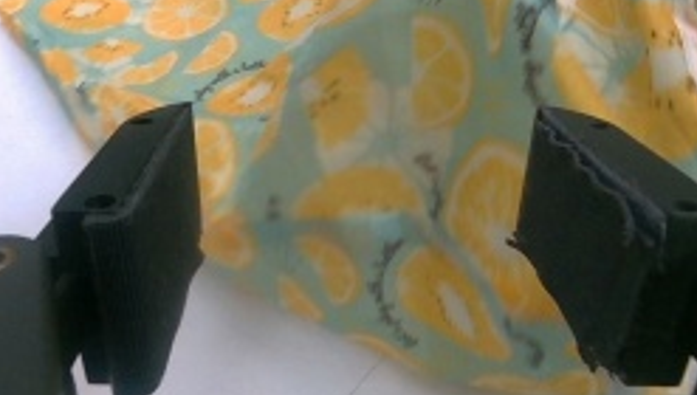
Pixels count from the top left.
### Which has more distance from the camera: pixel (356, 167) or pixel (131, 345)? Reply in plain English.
In terms of distance to the camera, between pixel (131, 345) and pixel (356, 167) the larger belongs to pixel (356, 167).

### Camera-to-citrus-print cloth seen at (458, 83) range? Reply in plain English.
From the look of it, the citrus-print cloth seen at (458, 83) is 20.1 cm from the camera.

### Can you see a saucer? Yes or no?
no

